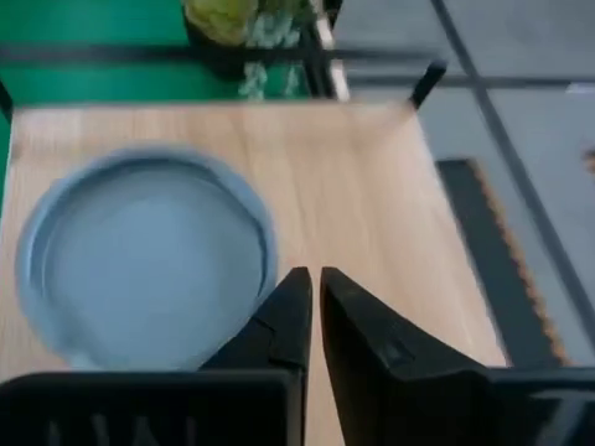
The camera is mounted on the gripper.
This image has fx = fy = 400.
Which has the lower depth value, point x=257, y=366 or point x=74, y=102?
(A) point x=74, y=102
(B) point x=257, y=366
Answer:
B
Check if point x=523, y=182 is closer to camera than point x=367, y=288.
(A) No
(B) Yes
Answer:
A
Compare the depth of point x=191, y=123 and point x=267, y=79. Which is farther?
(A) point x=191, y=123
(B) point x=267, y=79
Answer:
B
